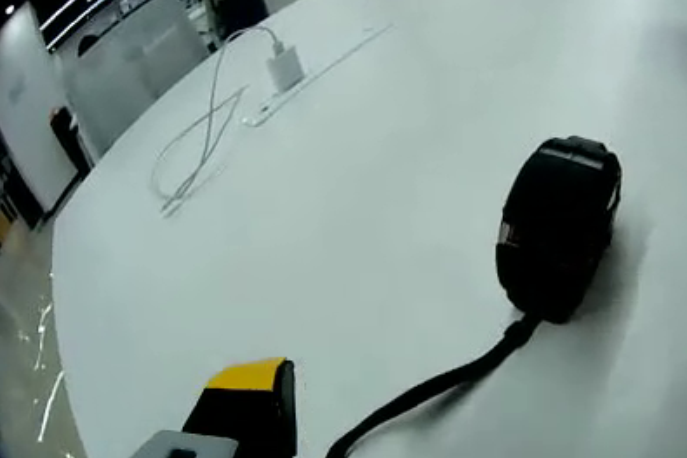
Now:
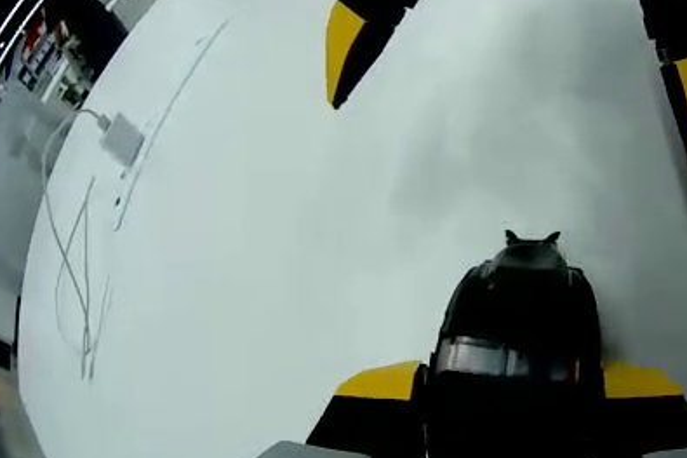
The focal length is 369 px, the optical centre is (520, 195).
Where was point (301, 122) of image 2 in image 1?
[452, 100]
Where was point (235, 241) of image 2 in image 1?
[378, 152]
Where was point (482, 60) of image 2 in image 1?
[588, 96]
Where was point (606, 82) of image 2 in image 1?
[668, 125]
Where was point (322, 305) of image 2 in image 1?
[436, 198]
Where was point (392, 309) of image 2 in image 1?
[486, 211]
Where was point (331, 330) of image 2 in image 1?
[436, 213]
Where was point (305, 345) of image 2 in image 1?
[411, 218]
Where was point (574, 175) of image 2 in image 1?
[632, 169]
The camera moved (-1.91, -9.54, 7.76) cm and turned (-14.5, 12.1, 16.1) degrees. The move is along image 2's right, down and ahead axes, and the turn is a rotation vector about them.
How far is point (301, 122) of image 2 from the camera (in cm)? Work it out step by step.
Match in image 1: (452, 100)
Lens distortion: too large to triangulate
Depth ≈ 22.8 cm
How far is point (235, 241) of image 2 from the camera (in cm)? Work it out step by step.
Match in image 1: (378, 152)
Lens distortion: too large to triangulate
Depth ≈ 18.7 cm
